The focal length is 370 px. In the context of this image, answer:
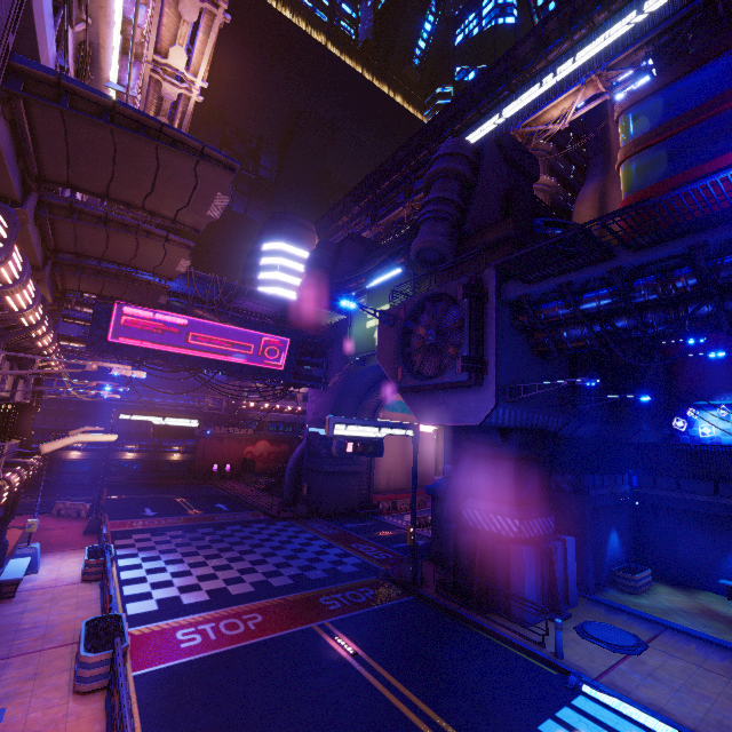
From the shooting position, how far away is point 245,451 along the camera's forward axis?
50.3m

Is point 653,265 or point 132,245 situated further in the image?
point 132,245

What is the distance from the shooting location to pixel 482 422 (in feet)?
45.4

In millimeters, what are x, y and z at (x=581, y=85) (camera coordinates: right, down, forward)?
(19678, -25629, 33406)

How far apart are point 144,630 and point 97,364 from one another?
9.53 metres

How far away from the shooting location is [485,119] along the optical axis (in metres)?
42.2

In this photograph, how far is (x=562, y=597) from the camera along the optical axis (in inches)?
598

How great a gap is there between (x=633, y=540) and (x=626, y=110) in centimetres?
3499

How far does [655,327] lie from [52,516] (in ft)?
115

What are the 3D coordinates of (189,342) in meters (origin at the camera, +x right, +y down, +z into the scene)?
(-12.67, -1.68, 26.23)

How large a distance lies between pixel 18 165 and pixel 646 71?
45.5 m

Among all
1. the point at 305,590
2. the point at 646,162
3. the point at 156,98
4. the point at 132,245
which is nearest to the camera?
the point at 132,245

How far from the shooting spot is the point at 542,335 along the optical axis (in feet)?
49.4

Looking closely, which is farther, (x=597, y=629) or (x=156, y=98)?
(x=156, y=98)

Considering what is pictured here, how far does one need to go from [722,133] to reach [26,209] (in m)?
40.1

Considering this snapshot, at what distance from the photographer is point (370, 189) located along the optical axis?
60.2 m

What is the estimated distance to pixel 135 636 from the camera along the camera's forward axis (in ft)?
38.1

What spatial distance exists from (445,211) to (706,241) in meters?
13.4

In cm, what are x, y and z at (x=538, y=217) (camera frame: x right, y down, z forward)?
(1132, -974, 2408)

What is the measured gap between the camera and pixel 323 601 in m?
14.9

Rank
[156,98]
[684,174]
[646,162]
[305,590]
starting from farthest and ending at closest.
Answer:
[646,162]
[684,174]
[156,98]
[305,590]

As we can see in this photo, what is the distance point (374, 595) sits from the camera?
51.7 ft

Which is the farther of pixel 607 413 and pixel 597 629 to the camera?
pixel 607 413
